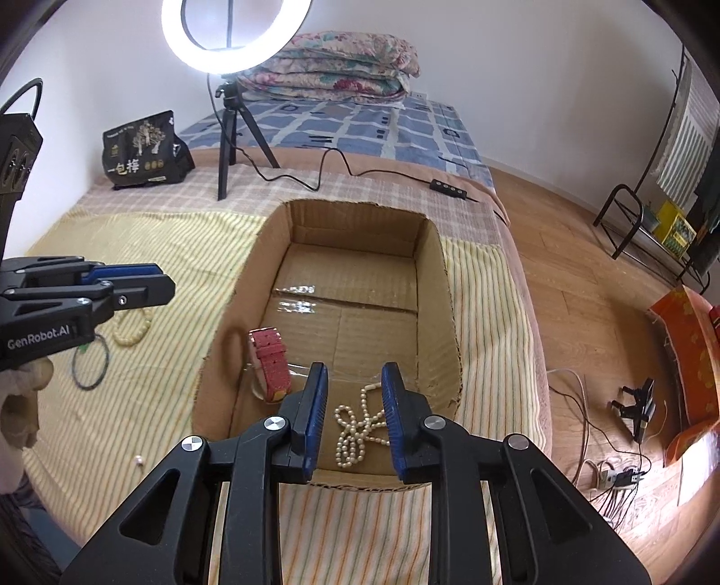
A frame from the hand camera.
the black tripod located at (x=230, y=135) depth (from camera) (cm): 36.1
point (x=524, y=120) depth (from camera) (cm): 111.5
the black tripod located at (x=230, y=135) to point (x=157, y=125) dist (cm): 18.7
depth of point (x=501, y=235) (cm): 39.0
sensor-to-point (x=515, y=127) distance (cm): 116.9
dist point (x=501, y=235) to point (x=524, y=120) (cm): 138.5
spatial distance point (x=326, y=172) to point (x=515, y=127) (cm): 142.9
